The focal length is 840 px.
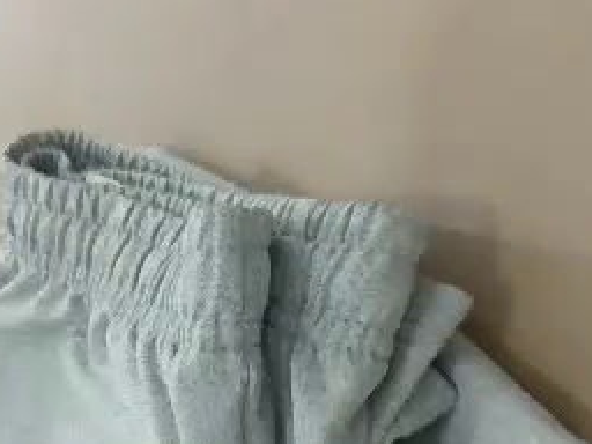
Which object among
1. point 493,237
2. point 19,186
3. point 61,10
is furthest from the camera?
point 61,10

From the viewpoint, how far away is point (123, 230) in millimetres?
284

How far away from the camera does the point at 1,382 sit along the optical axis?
0.338 meters

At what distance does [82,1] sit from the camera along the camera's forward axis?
0.516 m

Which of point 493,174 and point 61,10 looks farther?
point 61,10

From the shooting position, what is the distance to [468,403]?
0.210m

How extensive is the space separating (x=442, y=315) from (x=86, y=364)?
6.05 inches

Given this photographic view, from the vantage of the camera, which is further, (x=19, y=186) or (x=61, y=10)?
(x=61, y=10)

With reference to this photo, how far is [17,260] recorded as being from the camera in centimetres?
32.1

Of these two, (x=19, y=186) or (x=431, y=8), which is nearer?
(x=431, y=8)

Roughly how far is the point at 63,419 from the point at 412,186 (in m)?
0.168

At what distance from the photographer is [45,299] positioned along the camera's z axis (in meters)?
0.314

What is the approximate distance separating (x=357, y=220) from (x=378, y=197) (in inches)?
2.41

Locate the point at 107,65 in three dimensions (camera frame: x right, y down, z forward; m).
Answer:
(-0.105, -0.090, 0.465)

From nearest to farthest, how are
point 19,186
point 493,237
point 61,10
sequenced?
point 493,237 → point 19,186 → point 61,10

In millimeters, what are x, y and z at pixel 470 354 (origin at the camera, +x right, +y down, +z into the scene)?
(47, 34, 218)

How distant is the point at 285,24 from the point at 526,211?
0.468 ft

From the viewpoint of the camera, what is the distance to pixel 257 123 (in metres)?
0.334

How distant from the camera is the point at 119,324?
0.916ft

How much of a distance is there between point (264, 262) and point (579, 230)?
8.2cm

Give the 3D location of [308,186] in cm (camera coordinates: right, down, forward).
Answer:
(0.5, -1.3, 30.1)

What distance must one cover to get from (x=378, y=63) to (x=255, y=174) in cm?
7.5

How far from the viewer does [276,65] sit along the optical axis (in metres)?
0.327
